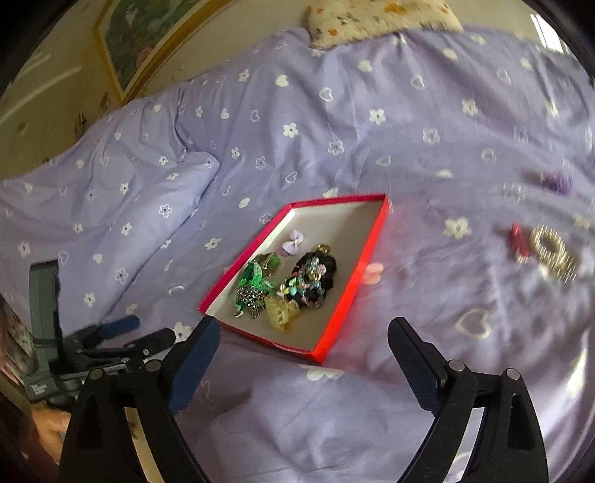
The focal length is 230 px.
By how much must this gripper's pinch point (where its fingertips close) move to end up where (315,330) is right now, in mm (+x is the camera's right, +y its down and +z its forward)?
(13, 45, 109)

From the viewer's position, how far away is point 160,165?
2.553 feet

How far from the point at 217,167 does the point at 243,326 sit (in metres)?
0.68

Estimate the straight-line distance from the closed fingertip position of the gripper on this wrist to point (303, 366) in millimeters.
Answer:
75

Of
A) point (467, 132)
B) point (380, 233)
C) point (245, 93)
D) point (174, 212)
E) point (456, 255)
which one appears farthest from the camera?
point (174, 212)

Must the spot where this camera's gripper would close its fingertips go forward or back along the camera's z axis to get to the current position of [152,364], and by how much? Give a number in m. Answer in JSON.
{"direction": "back", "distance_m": 0.064}

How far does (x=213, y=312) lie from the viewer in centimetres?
32.7

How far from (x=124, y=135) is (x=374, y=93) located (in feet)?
3.02

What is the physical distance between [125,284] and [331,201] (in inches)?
23.13

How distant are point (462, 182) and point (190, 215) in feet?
2.53

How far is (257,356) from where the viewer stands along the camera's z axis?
0.21m

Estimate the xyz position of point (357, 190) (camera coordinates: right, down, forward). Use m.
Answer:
(0.112, -0.131, 0.444)

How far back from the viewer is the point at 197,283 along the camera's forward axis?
0.41 metres

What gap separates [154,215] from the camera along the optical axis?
23.25 inches

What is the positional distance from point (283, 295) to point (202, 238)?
0.36 metres

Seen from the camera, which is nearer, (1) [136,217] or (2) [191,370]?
(2) [191,370]

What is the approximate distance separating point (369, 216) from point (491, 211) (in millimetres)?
204

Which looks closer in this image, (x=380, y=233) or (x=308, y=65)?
(x=380, y=233)

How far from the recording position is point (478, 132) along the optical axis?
1.160ft

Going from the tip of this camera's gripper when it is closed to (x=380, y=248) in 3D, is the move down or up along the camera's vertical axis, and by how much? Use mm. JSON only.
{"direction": "up", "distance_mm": 46}

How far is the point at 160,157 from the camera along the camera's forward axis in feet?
2.54

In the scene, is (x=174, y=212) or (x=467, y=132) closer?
(x=467, y=132)

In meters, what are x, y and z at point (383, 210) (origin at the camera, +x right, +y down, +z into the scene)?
(0.122, -0.067, 0.327)

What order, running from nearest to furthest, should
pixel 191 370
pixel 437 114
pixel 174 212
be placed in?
pixel 191 370 < pixel 437 114 < pixel 174 212

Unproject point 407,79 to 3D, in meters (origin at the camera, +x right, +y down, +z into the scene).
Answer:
(0.262, -0.436, 0.399)

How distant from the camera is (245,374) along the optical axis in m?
0.18

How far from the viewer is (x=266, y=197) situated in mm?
575
